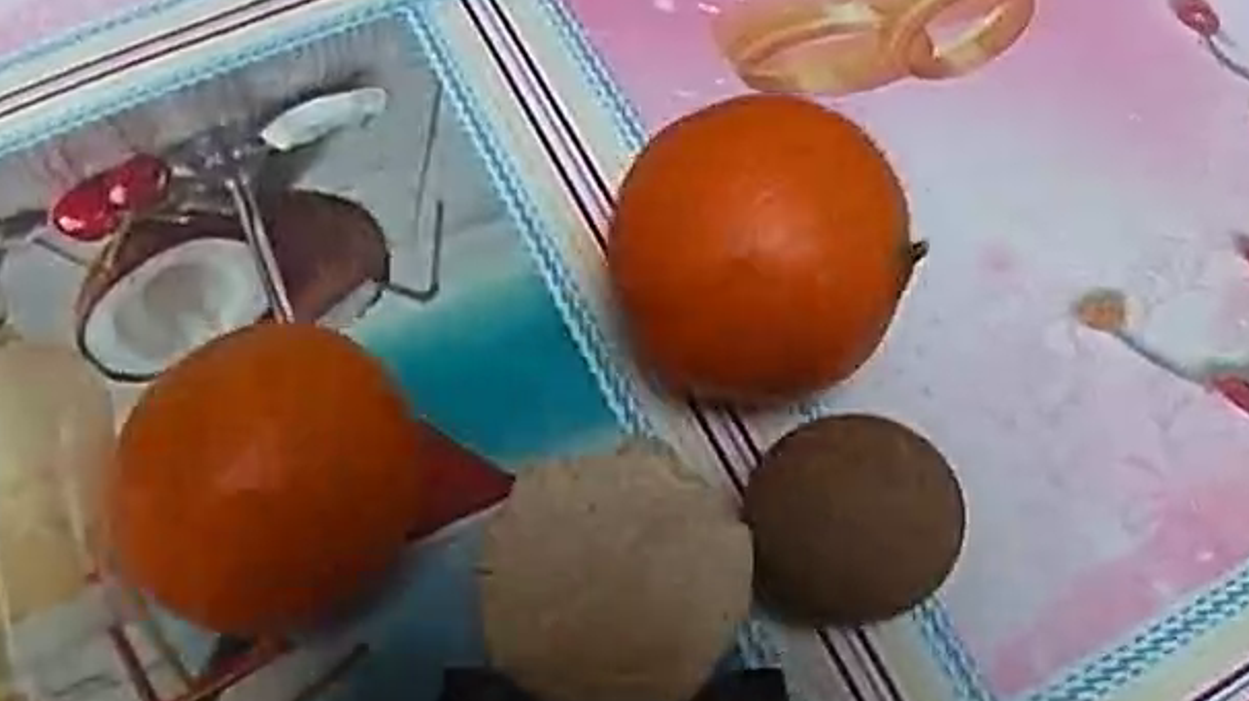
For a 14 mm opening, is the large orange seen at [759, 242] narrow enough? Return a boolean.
false
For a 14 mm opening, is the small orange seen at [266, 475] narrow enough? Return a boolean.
false
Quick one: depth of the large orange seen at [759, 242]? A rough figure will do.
I'd say 13 cm.
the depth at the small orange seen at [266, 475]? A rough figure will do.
12 cm.
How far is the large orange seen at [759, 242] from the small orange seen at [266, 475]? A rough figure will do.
approx 5 cm
